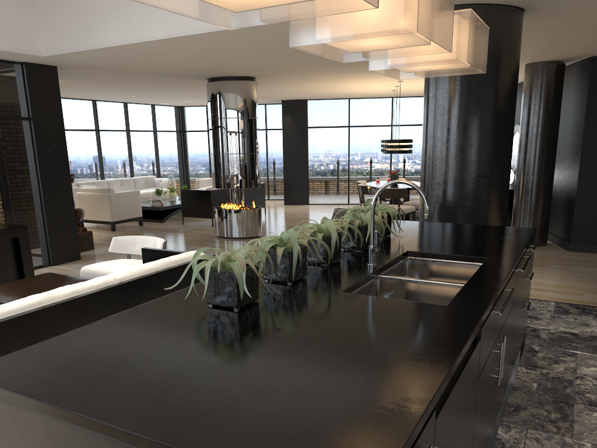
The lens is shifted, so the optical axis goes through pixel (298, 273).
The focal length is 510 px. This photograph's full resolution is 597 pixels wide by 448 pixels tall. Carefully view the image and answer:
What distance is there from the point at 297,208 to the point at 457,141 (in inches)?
352

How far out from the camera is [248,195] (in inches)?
456

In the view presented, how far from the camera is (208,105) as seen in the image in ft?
29.1

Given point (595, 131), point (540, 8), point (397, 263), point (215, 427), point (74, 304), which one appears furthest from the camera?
point (595, 131)

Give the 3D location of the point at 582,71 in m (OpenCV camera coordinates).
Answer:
(4.07, -2.89, 7.38)

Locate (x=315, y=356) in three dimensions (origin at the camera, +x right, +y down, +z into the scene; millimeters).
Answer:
(49, 236, 1459)

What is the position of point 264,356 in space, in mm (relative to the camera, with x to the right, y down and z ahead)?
(-97, 236, 1469)

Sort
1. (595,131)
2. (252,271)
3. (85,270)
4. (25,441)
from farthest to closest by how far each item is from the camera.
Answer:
(595,131), (85,270), (252,271), (25,441)

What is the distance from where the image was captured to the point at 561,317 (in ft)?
14.0

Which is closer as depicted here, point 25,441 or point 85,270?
point 25,441

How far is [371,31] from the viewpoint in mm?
1968

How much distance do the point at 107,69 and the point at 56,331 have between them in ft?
18.5

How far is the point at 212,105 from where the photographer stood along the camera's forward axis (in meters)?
8.76

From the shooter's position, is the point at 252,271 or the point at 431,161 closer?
the point at 252,271

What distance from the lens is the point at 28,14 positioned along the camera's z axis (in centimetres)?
612

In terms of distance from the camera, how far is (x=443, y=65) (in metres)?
2.94

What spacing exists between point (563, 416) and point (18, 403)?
259 centimetres

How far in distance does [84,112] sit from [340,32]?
1186 cm

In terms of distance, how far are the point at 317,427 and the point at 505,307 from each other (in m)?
1.32

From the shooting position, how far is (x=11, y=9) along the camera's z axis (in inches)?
234

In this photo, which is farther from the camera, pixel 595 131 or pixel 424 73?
pixel 595 131

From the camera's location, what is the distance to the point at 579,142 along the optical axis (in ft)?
24.4

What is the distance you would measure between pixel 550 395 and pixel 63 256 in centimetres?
674
